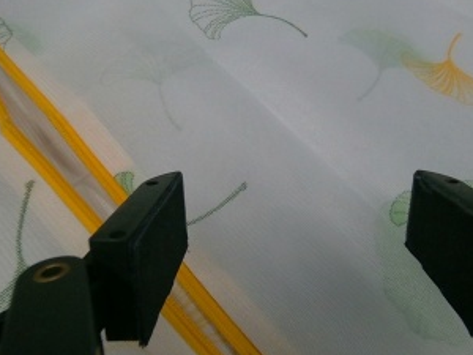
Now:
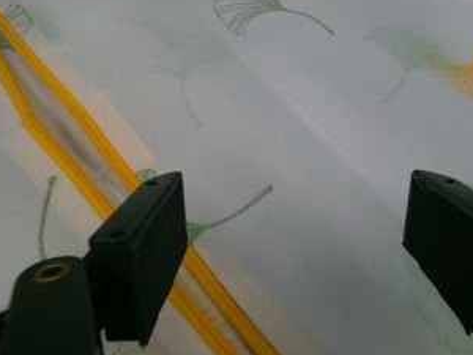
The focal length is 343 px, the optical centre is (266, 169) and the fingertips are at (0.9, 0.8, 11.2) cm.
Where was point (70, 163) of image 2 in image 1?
[48, 168]
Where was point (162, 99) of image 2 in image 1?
[140, 104]
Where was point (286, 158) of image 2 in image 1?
[260, 157]
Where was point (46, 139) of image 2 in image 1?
[24, 145]
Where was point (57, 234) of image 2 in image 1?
[35, 236]
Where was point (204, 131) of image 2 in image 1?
[181, 134]
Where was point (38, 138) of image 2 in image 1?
[16, 144]
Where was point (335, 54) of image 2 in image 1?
[309, 56]
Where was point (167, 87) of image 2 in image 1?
[145, 92]
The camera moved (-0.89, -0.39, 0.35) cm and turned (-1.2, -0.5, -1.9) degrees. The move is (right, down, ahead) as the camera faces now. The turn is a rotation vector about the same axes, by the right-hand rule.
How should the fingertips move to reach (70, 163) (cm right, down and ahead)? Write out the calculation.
Match in image 1: (48, 168)
Lens distortion: small
Without the rotation = (48, 168) rotated by (1.2, 0.5, 1.9) degrees = (52, 154)
Disparity in x = 52 - 70 = -18 px
Pixels from centre = 52 - 266 = -214 px
Depth = (focal length * move right - pixels from centre * move ahead) / disparity = (343 * (-0.89) - (-214) * 0.35) / (-18) = (-305.27 - (-74.9)) / (-18) = -230.37 / (-18) = 12.8 cm
Right of the camera = (x - centre x) * depth / focal length = (70 - 266) * 12.8 / 343 = -7.3 cm
Down from the camera = (y - centre y) * depth / focal length = (163 - 169) * 12.8 / 343 = -0.2 cm
From the fingertips = (right, down, depth) - fingertips = (-7.3, -0.2, 12.8) - (0.9, 0.8, 11.2) = (-8.2, -1.0, 1.6) cm
Between the fingers? no
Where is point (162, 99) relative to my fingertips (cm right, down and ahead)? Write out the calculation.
Match in image 1: (140, 104)
Lens distortion: small
Without the rotation = (140, 104) rotated by (1.2, 0.5, 1.9) degrees = (145, 93)
Disparity in x = 145 - 162 = -17 px
Pixels from centre = 145 - 266 = -121 px
Depth = (focal length * move right - pixels from centre * move ahead) / disparity = (343 * (-0.89) - (-121) * 0.35) / (-17) = (-305.27 - (-42.35)) / (-17) = -262.92 / (-17) = 15.5 cm
Right of the camera = (x - centre x) * depth / focal length = (162 - 266) * 15.5 / 343 = -4.7 cm
Down from the camera = (y - centre y) * depth / focal length = (99 - 169) * 15.5 / 343 = -3.2 cm
From the fingertips = (right, down, depth) - fingertips = (-4.7, -3.2, 15.5) - (0.9, 0.8, 11.2) = (-5.6, -4.0, 4.3) cm
Between the fingers? no
